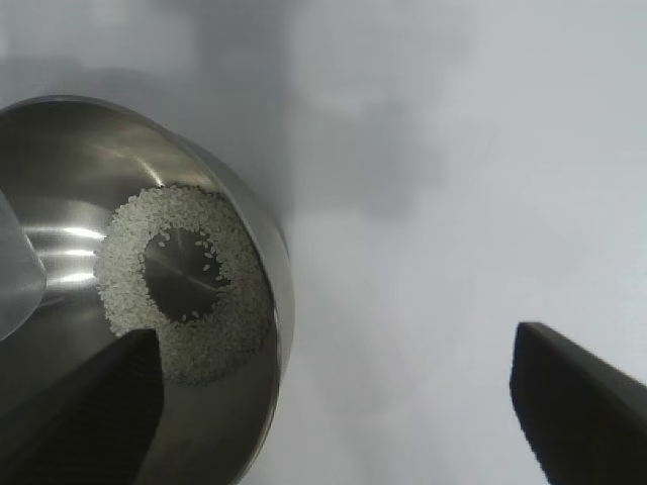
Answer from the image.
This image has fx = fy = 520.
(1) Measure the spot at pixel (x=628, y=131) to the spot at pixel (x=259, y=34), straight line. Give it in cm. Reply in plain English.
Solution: Just about 20.2 cm.
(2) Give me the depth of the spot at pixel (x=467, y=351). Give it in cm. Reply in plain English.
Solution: Looks like 28.4 cm.
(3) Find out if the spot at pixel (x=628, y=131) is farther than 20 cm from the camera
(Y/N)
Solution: Y
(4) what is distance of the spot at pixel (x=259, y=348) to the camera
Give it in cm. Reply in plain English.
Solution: Roughly 30.2 cm.
